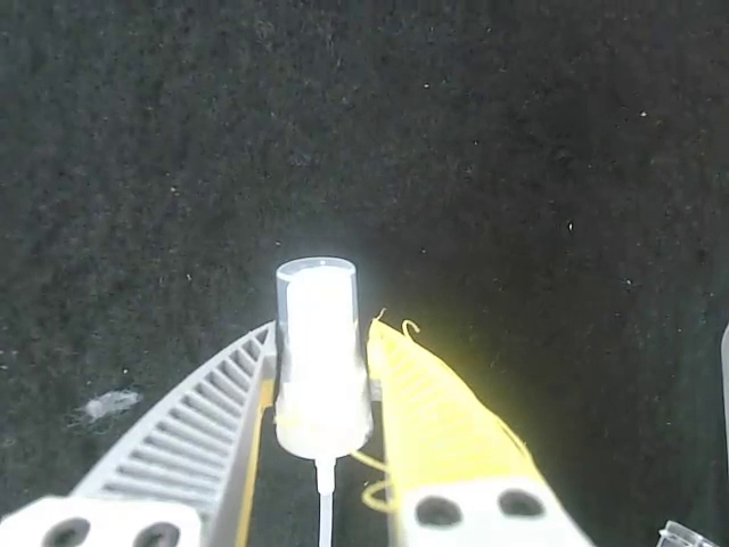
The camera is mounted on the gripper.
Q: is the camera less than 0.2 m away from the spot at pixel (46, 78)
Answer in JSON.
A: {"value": true}
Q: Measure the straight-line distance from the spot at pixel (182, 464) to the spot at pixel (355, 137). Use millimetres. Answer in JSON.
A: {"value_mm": 100}
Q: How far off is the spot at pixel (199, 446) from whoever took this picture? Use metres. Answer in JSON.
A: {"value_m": 0.089}
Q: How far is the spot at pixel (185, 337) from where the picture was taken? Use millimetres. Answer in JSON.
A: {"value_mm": 146}
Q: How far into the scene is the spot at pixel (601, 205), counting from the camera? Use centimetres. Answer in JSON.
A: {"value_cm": 16.0}
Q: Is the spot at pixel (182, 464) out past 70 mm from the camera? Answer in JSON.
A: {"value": true}
